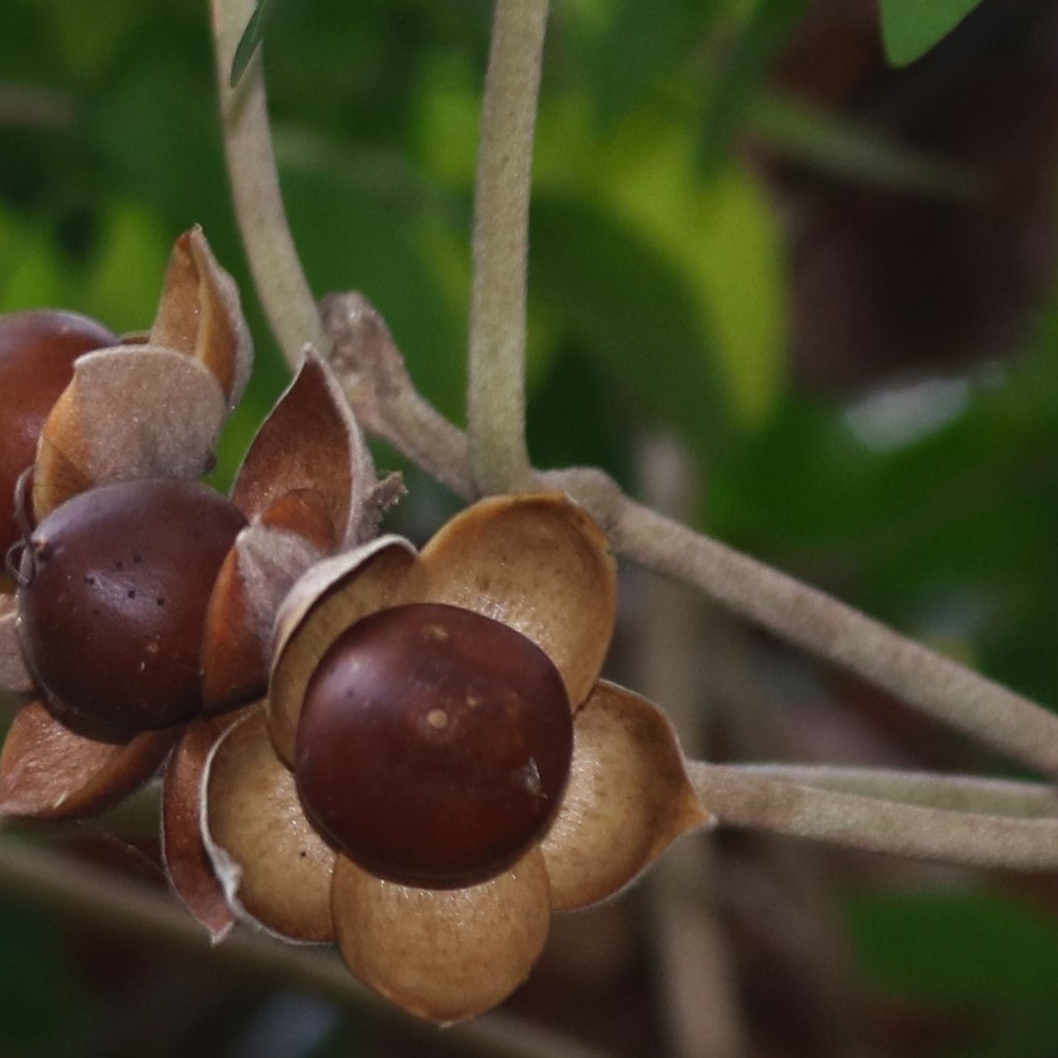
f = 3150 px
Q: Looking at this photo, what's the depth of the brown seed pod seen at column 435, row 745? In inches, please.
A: 6.4 in.
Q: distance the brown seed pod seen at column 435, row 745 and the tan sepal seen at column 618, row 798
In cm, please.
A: 1.5 cm.
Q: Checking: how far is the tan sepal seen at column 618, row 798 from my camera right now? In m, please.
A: 0.173 m.
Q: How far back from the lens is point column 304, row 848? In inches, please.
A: 6.9 in.
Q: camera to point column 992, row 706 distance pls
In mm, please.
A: 178 mm.
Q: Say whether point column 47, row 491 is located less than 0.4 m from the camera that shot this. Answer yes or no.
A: Yes.
